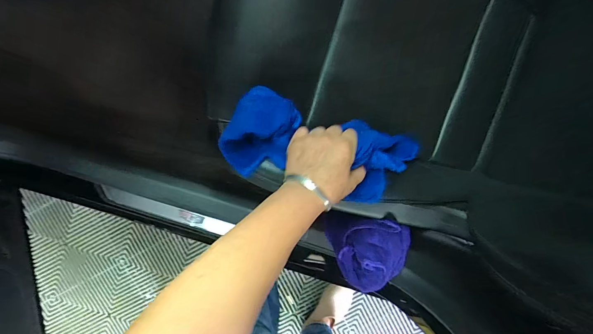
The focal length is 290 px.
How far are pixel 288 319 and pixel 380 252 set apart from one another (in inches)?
25.65

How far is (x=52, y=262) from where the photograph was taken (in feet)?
3.200

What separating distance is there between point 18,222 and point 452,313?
933mm

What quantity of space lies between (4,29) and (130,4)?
22.1 cm

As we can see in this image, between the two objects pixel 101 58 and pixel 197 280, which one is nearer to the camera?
pixel 197 280

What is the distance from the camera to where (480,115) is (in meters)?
0.526

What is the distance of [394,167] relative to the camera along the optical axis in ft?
1.387

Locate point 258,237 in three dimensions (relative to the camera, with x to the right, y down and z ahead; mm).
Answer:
(-36, 66, 273)

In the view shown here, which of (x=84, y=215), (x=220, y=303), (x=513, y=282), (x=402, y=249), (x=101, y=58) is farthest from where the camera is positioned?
(x=84, y=215)

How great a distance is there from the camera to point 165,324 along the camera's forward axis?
0.696ft

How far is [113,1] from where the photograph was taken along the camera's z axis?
595 millimetres

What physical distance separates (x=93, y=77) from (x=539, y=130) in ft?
2.770

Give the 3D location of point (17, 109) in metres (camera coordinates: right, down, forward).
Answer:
(-0.501, -0.103, 0.521)

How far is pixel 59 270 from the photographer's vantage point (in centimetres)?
98.3

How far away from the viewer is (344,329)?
3.190ft

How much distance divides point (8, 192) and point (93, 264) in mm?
417

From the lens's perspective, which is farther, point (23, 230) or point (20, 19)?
point (23, 230)

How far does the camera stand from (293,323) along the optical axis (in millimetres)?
974

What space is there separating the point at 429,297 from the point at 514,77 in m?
0.392

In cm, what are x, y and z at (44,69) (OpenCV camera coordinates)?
(-47.3, -18.2, 54.4)

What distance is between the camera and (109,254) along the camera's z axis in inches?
38.24

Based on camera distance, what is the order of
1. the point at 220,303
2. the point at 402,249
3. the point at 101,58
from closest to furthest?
1. the point at 220,303
2. the point at 402,249
3. the point at 101,58

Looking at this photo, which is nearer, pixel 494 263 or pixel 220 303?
pixel 220 303
